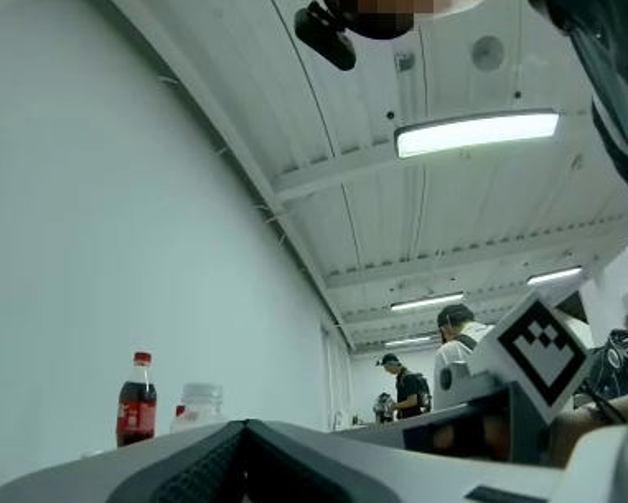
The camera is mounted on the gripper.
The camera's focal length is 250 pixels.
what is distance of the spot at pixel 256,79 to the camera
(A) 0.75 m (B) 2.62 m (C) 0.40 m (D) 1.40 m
D
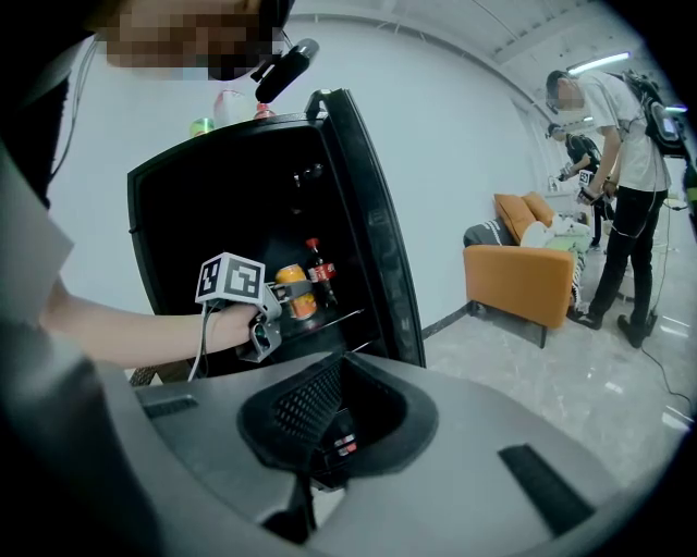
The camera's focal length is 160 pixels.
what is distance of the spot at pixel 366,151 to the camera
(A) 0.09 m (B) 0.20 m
B
